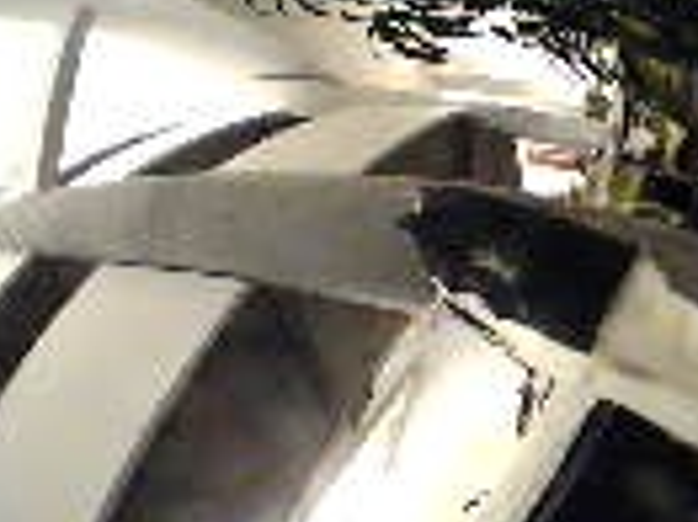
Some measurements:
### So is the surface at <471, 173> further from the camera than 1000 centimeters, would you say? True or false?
false

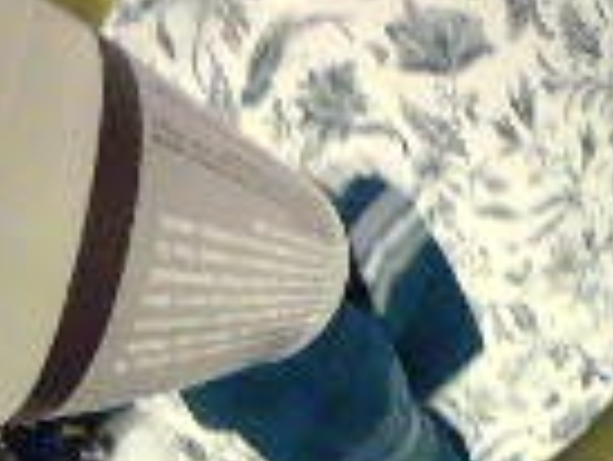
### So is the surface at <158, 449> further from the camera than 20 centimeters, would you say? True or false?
true

